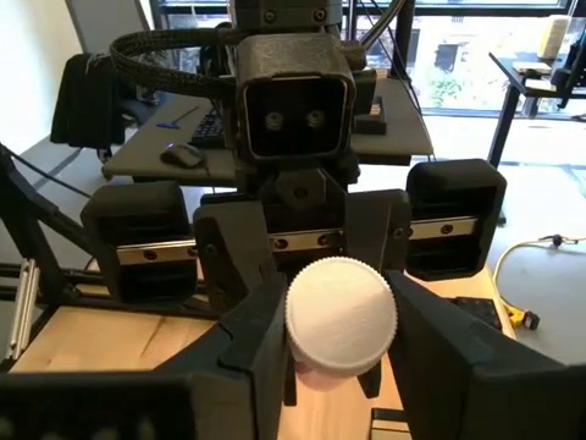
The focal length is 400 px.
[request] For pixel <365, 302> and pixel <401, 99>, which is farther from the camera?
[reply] Pixel <401, 99>
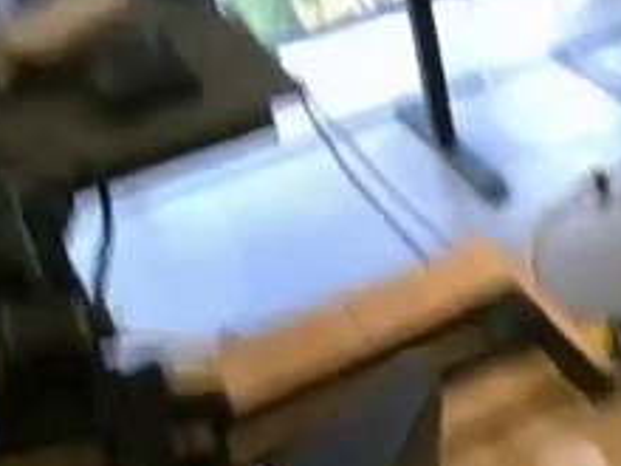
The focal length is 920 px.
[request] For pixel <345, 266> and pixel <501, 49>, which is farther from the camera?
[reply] Pixel <501, 49>
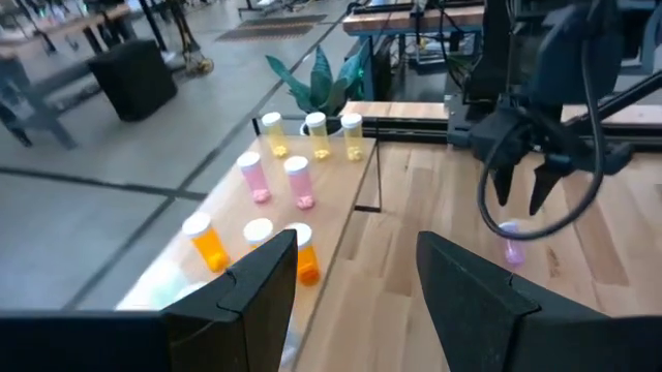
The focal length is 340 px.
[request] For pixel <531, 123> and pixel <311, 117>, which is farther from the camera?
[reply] Pixel <311, 117>
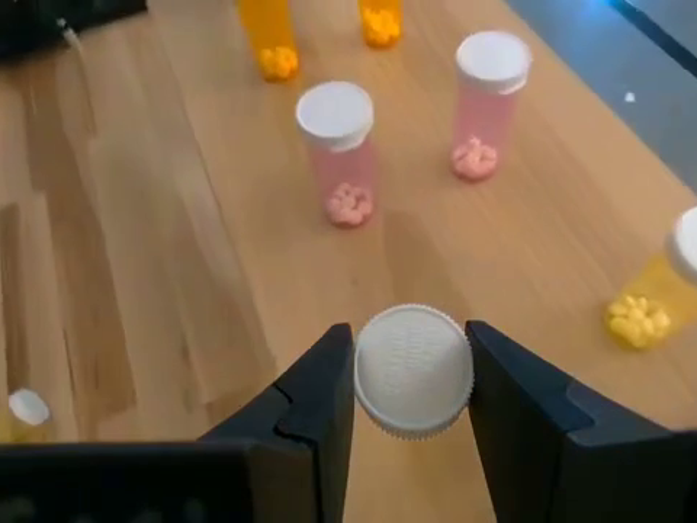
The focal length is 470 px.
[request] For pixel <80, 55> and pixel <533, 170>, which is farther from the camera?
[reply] Pixel <80, 55>
